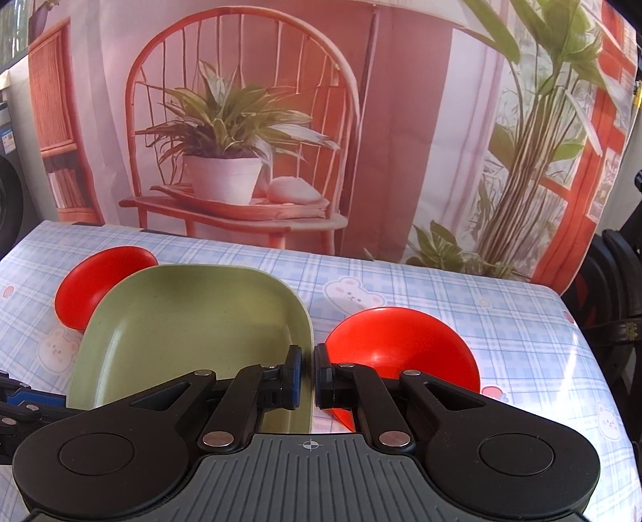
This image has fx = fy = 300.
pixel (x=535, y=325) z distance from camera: 28.5cm
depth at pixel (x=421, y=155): 40.6cm
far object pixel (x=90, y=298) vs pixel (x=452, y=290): pixel (x=452, y=290)
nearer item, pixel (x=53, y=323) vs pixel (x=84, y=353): pixel (x=84, y=353)
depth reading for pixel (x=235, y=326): 17.8cm
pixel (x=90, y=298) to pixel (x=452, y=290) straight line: 41.2cm
